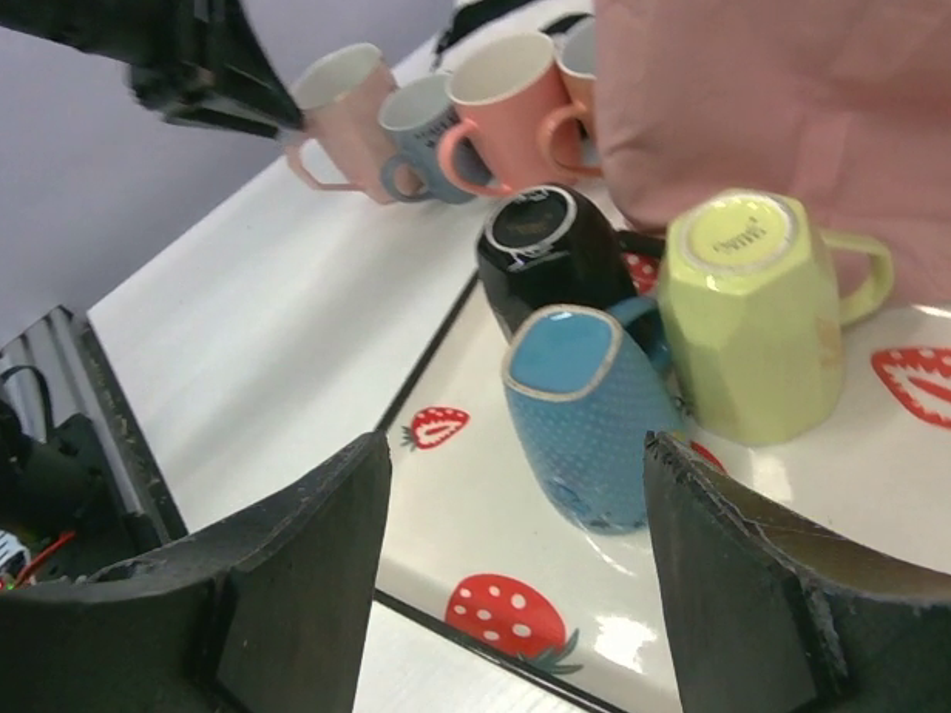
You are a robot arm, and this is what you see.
Between the blue mug at 590,402 and the yellow-green mug at 758,314, the one farther from the gripper's fingertips is the yellow-green mug.
Horizontal move in the image needed to bring the grey-blue mug at 417,113 to the strawberry-printed white tray at 945,468: right.
For the yellow-green mug at 758,314 to get to the black mug at 550,260, it must be dragged across the image to the left.
Vertical direction in the photo, the grey-blue mug at 417,113 to the strawberry-printed white tray at 945,468: down.
